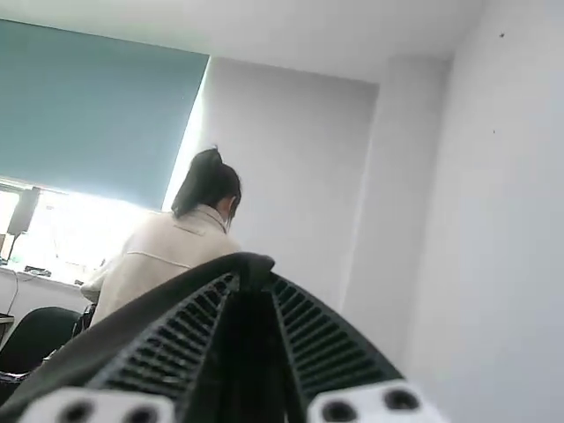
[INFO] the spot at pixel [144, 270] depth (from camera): 103.3 cm.
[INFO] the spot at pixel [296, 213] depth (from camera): 225.1 cm.
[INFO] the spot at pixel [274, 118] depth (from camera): 242.2 cm.
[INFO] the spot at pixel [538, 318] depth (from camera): 106.9 cm.
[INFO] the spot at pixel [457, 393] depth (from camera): 135.7 cm.
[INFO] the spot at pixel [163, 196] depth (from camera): 229.9 cm.
